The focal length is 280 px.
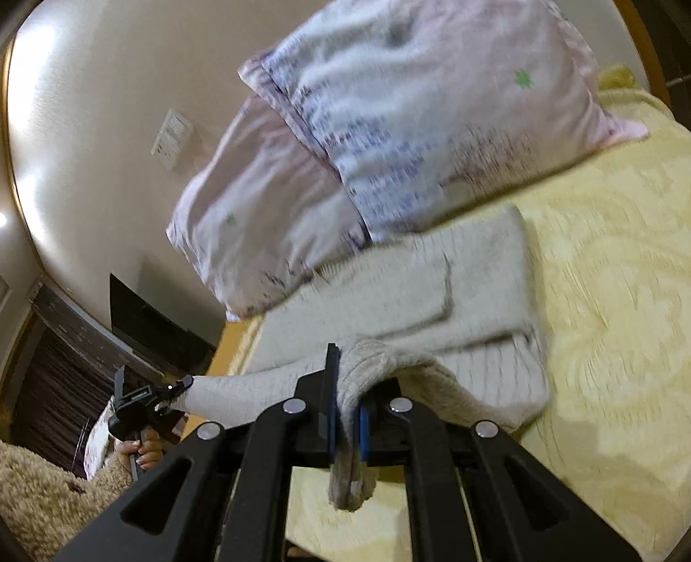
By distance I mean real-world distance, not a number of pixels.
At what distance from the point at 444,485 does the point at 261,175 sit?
1.564ft

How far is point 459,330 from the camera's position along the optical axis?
0.241m

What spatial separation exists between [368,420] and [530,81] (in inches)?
13.67

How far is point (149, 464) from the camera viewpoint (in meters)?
0.280

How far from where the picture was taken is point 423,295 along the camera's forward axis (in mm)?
289

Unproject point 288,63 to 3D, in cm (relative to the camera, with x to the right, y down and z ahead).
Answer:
(-8.9, -33.7, 32.8)

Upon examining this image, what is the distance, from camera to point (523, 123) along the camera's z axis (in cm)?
22.6

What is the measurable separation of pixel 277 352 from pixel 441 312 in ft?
0.959

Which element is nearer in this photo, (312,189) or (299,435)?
(299,435)

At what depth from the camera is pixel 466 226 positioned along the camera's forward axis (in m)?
0.323

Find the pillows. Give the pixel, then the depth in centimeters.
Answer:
(393, 111), 28.9 centimeters

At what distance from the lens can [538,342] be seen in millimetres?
179

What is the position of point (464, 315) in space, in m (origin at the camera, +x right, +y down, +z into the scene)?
(0.114, 0.033, 0.248)

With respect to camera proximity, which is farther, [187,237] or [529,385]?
[187,237]

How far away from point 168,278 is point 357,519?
1066mm

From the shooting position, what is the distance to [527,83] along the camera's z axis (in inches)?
7.72

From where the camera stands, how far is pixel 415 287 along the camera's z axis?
12.26 inches

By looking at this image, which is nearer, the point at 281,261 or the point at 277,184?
the point at 277,184
